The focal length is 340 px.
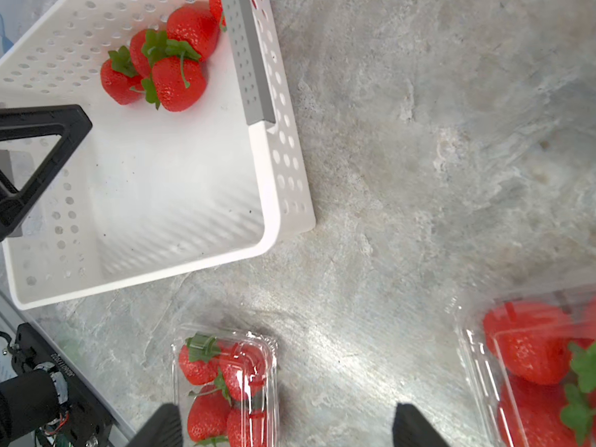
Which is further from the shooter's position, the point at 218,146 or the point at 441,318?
the point at 218,146

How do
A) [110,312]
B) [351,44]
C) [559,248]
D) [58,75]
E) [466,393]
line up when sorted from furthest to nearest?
[110,312] > [58,75] > [351,44] > [466,393] > [559,248]

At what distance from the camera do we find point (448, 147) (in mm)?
221

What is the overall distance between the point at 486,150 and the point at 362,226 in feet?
0.293

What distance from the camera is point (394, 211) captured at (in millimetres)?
237

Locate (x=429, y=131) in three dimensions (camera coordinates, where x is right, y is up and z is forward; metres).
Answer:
(0.086, 0.056, 0.225)

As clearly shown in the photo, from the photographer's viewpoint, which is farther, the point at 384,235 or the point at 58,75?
the point at 58,75

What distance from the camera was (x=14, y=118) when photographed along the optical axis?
193 millimetres

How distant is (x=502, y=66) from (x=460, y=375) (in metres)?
0.181

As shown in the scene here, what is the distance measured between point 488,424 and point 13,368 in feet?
1.754

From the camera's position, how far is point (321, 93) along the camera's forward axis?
0.257m

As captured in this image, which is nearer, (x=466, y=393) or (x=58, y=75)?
(x=466, y=393)

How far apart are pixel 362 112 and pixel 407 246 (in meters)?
0.093

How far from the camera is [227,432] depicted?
0.263 meters

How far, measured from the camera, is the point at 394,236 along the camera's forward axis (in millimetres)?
237

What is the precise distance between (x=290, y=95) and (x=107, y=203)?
236mm

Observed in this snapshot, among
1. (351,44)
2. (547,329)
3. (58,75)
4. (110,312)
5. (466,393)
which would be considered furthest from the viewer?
(110,312)

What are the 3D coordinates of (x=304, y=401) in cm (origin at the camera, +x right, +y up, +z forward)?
(0.5, -13.3, 27.2)

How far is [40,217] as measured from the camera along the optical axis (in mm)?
333

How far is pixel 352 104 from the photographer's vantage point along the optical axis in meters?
0.247

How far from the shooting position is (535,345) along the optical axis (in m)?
0.171

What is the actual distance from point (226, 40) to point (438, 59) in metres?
0.172

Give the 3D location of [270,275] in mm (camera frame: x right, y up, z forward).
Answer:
(-24, -40, 282)
